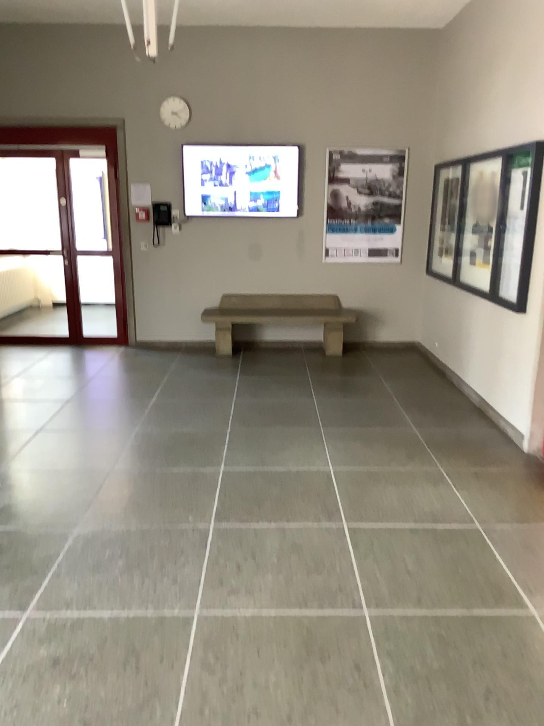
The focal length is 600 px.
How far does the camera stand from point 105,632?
2.32 m

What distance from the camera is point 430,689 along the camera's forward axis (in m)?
2.05

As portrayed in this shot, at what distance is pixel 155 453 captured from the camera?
3.93m

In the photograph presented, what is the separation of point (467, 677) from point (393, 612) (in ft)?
1.28

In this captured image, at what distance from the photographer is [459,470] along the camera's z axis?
3.71 m

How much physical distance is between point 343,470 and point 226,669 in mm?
1732

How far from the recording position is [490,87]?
461 cm

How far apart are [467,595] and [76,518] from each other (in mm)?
1943

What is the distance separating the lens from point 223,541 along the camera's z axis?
2930 millimetres

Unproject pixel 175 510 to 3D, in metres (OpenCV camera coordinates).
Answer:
(-0.51, 0.83, 3.22)

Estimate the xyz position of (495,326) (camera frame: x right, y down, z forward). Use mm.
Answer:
(1744, -224, 4656)

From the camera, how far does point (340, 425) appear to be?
14.6 feet

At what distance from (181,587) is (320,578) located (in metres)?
0.61

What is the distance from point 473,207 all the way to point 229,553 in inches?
140

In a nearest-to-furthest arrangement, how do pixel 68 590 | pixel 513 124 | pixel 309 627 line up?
pixel 309 627 → pixel 68 590 → pixel 513 124

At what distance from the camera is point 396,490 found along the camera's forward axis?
3.45 m

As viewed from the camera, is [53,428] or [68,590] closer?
[68,590]

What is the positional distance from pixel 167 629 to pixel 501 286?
3.47 metres

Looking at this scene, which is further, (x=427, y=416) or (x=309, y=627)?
(x=427, y=416)

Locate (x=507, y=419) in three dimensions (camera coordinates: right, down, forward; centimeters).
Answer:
(173, 47, 439)

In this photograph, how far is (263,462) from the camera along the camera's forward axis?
12.6ft

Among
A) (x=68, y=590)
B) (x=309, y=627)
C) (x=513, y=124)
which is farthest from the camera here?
(x=513, y=124)
